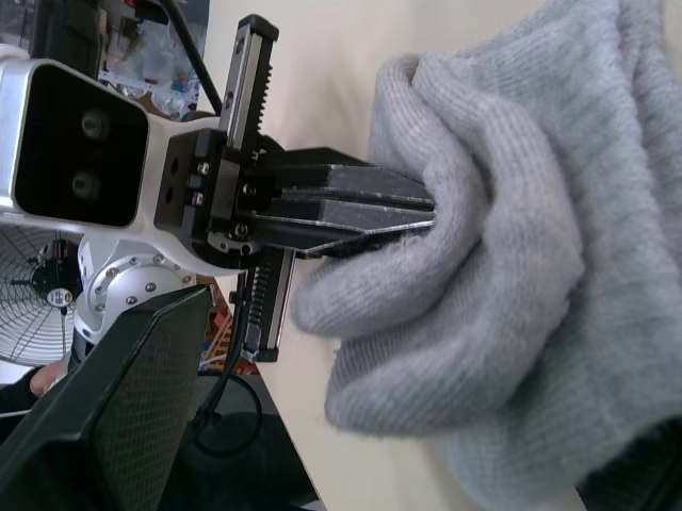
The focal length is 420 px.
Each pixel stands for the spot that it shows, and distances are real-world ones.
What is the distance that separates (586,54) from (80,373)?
0.096m

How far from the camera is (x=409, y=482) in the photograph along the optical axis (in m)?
0.137

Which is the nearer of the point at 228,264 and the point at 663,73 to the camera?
the point at 663,73

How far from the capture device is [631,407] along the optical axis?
62mm

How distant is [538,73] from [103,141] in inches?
4.61

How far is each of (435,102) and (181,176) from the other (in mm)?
92

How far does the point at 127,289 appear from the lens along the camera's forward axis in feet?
0.776

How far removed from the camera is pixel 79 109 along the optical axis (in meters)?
0.114

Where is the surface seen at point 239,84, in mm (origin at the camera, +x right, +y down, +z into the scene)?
(-34, -56, 139)

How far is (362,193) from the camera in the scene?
8.7 centimetres

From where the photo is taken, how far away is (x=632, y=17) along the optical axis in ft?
0.221

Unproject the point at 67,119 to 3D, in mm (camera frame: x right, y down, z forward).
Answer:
(-74, -36, 112)

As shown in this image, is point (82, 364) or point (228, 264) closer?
point (82, 364)

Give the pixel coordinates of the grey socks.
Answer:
(510, 245)

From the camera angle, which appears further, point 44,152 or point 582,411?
point 44,152

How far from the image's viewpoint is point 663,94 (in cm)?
6.3

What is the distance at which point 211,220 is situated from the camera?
13.3cm

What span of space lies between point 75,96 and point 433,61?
0.310 feet
